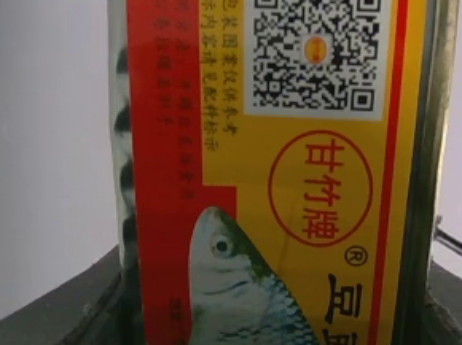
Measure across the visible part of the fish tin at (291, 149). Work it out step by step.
True size ≈ 4.4 cm
Edges: (113, 149), (442, 149)
Apparent size = 442 − 113 = 329 px
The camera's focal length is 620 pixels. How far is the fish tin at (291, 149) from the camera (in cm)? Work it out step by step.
Depth = focal length × true size ÷ apparent size = 620 × 4.4 ÷ 329 = 8.3 cm
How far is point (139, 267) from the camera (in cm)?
8.8
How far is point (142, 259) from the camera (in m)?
0.088
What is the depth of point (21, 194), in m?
0.690
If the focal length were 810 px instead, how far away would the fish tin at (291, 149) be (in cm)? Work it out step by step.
Depth = focal length × true size ÷ apparent size = 810 × 4.4 ÷ 329 = 10.8 cm
